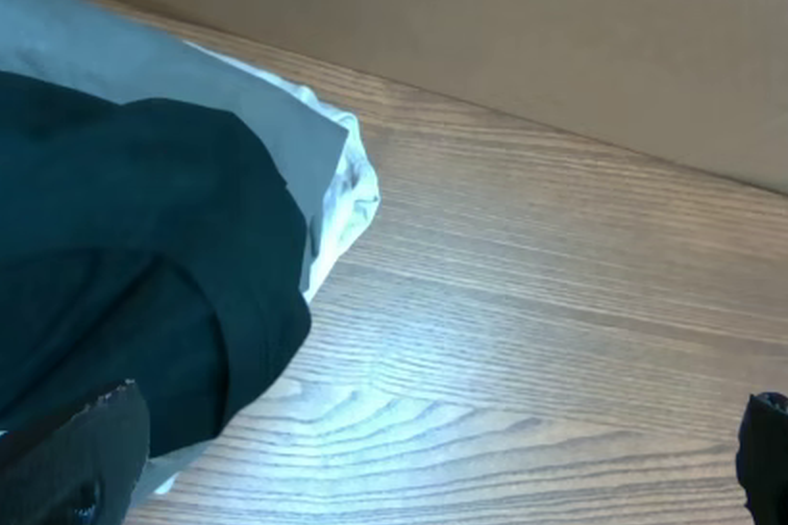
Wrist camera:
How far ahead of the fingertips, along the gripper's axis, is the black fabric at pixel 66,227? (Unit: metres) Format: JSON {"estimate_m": 0.18}
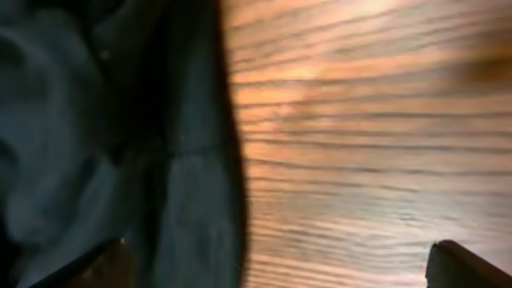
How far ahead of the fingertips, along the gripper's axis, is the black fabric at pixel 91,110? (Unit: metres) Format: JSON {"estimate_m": 0.09}
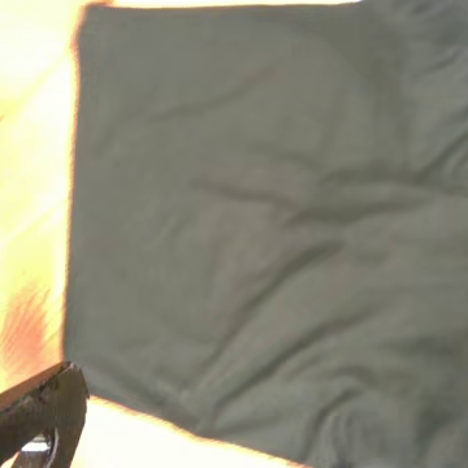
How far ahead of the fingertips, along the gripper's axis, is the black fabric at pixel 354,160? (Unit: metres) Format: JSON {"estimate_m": 0.30}
